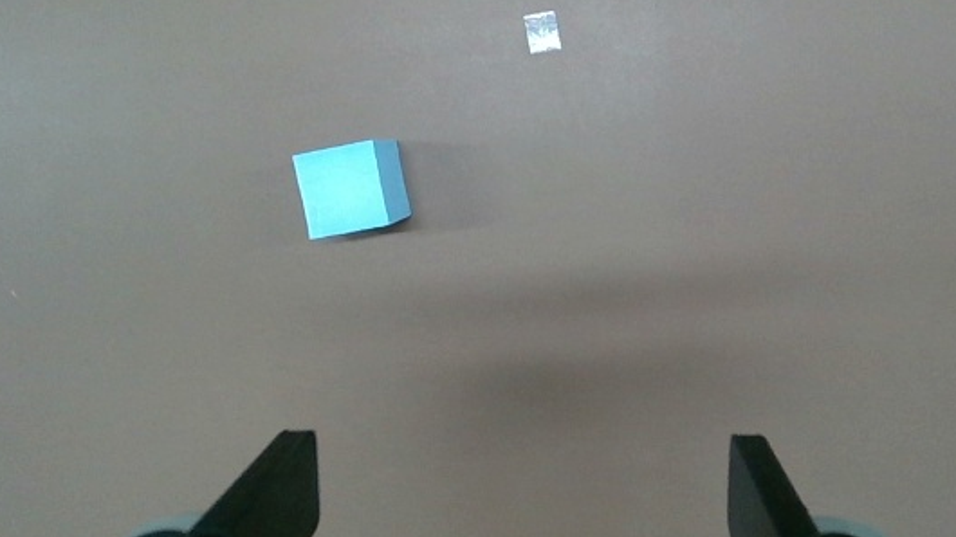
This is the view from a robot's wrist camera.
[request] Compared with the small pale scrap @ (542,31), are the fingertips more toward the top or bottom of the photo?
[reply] The fingertips are nearer the bottom of the photo than the small pale scrap @ (542,31).
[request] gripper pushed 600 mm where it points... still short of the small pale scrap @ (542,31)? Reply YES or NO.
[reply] NO
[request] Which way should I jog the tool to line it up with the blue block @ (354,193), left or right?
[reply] Hmm, left.
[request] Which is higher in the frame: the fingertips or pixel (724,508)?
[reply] The fingertips are higher in the frame.
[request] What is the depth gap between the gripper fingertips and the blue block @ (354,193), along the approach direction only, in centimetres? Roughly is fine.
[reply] It's 34 cm.
